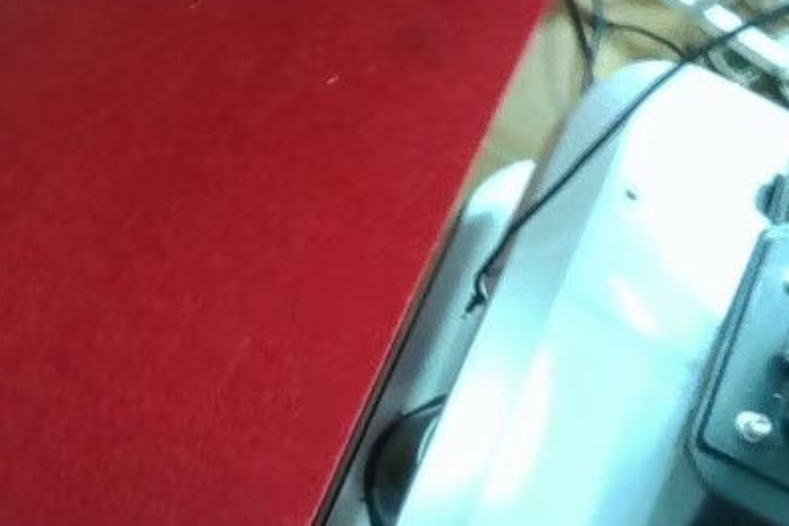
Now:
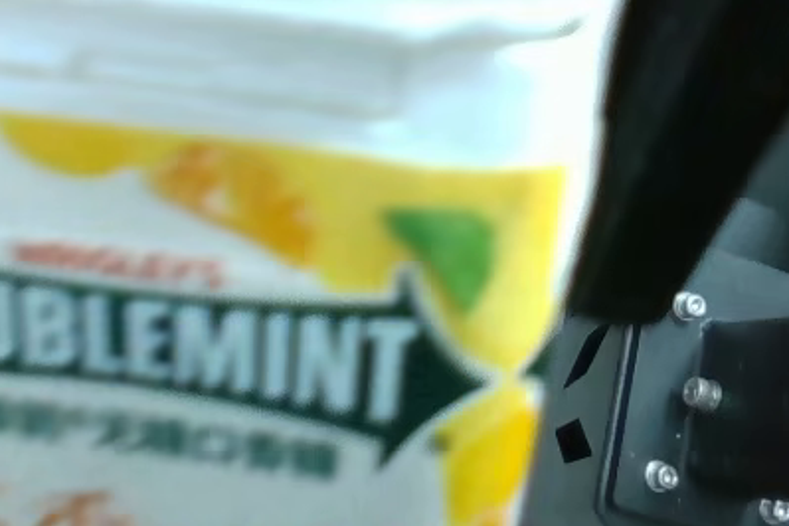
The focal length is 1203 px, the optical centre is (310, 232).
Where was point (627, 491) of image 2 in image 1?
[719, 433]
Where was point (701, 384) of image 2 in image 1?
out of view
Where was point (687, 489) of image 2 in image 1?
[780, 444]
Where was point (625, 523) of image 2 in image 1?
[713, 463]
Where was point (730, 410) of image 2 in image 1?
out of view
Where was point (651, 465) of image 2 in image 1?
[745, 415]
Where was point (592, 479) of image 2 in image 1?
[689, 429]
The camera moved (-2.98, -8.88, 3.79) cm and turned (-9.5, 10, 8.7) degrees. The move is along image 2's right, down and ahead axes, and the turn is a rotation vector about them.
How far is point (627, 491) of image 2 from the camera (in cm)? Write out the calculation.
Same point in image 1: (719, 433)
Lens distortion: small
With the camera's turn undone = (719, 433) rotated by (9.5, -10, -8.7) degrees = (503, 183)
Shift in y = 183 - 491 = -308 px
Pixels from centre = 183 - 232 = -49 px
Depth = (focal length * move down - pixels from centre * move ahead) / shift = (1203 * (-8.88) - (-49) * 3.79) / (-308) = (-10682.64 - (-185.71)) / (-308) = -10496.93 / (-308) = 34.1 cm
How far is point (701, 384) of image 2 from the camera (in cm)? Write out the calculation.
Same point in image 1: out of view, so can't triangulate
Depth: about 34.4 cm
